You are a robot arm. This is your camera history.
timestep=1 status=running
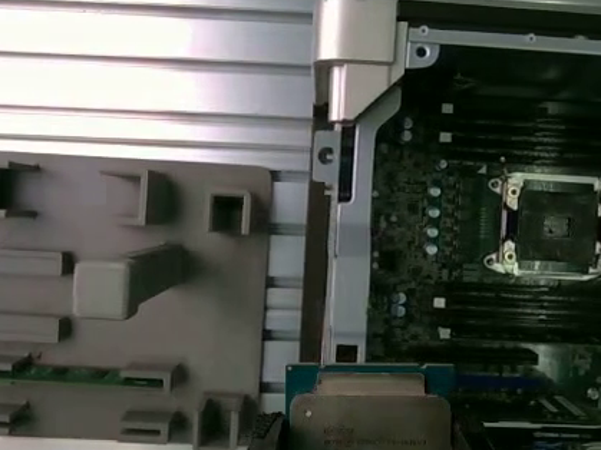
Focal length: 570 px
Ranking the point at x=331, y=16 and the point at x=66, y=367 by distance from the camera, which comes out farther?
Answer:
point at x=66, y=367
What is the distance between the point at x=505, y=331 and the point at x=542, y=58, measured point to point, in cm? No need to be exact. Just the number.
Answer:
21
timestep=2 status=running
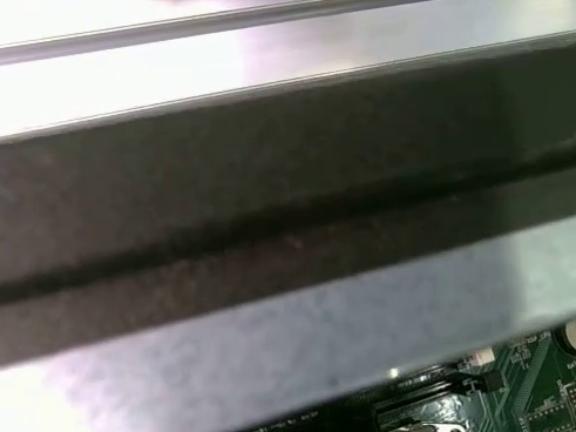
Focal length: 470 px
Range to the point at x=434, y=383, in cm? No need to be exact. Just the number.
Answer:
17
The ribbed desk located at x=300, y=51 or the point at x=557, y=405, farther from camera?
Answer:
ribbed desk located at x=300, y=51
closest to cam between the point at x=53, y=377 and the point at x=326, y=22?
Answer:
point at x=53, y=377
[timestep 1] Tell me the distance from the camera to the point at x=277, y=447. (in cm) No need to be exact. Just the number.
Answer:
14
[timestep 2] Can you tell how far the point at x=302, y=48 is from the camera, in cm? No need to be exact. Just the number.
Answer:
22
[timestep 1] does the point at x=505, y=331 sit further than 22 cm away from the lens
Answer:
yes
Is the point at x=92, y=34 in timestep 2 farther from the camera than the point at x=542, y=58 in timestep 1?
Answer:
no
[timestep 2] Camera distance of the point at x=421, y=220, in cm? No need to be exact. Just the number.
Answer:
3
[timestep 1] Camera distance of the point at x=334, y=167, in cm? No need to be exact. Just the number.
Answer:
27
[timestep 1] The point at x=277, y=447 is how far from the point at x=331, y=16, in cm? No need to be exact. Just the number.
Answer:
19
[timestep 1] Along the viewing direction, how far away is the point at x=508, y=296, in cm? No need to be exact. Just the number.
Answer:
40
